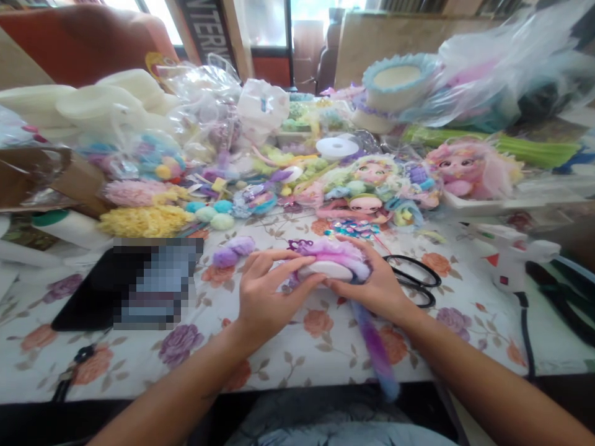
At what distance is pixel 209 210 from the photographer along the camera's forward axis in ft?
1.188

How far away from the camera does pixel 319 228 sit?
370 millimetres

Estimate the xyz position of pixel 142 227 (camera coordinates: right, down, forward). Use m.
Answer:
(-0.237, 0.009, 0.314)

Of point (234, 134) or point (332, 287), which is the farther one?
point (234, 134)

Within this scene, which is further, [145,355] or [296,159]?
[296,159]

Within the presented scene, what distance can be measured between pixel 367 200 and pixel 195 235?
325 mm

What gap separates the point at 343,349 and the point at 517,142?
598 mm

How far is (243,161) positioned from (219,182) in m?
0.104

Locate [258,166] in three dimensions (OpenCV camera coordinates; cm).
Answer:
(-8.5, -16.7, 43.7)

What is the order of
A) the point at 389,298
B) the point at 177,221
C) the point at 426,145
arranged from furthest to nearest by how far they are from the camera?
the point at 426,145
the point at 177,221
the point at 389,298

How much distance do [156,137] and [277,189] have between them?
25.6cm

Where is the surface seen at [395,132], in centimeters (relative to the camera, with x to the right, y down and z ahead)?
(26.1, -31.8, 50.3)

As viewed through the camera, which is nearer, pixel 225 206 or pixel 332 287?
pixel 332 287

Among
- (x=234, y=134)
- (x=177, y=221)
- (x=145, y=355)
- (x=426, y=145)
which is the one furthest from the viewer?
(x=234, y=134)

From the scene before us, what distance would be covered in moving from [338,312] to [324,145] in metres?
0.422

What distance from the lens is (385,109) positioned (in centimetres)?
43.1

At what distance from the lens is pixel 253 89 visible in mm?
467

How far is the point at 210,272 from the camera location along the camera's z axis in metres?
0.309

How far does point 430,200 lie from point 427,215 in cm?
6.5

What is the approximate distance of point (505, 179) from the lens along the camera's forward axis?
0.292 metres

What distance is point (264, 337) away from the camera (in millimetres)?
204

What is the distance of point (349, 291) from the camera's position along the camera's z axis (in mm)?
214

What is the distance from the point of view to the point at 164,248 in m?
0.302
